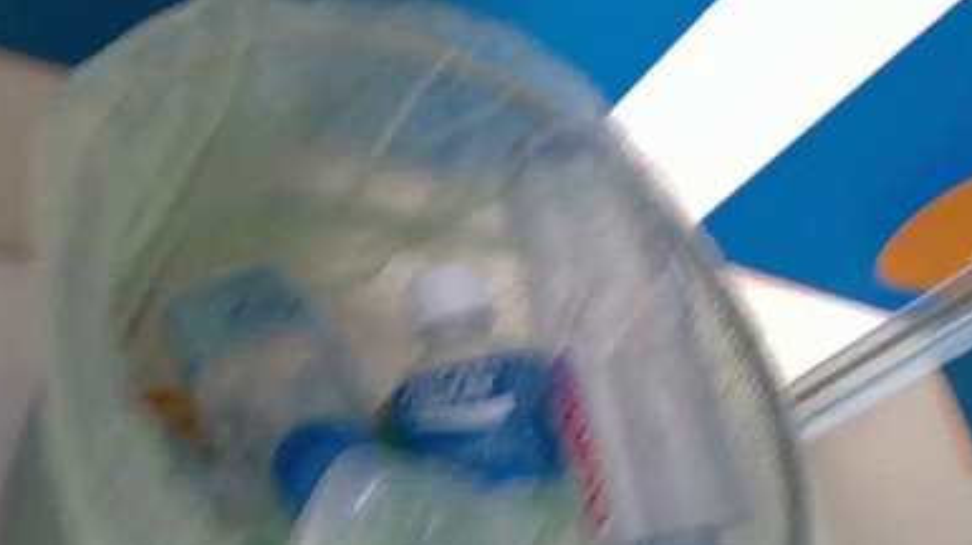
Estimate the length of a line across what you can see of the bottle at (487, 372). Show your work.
True size: about 5.2 cm
Edge pixels: (401, 384), (546, 364)
Apparent size = sqrt((546 - 401)^2 + (384 - 364)^2) = 146 px
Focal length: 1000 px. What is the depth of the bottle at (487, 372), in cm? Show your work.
Depth = focal length * true size / apparent size = 1000 * 5.2 / 146 = 35.6 cm
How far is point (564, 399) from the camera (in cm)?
34.0
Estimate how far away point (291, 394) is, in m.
0.332
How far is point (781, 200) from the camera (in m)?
0.646
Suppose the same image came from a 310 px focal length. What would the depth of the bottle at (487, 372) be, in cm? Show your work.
Depth = focal length * true size / apparent size = 310 * 5.2 / 146 = 11.0 cm
